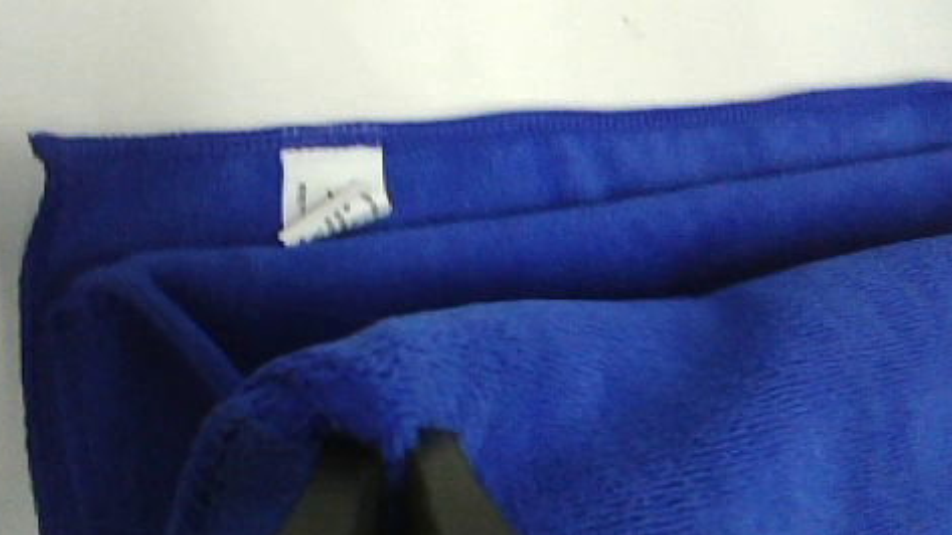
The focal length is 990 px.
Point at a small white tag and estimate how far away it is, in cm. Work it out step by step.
Pixel: (333, 186)
Edge pixels: (282, 196), (387, 196)
Size in the image = 387 - 282 = 105 px
Actual size ≈ 2.5 cm
Distance = focal length * actual size / size in the image = 990 * 2.5 / 105 = 23.6 cm
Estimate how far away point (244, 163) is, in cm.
22.0
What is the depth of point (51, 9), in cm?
21.2
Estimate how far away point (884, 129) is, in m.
0.30
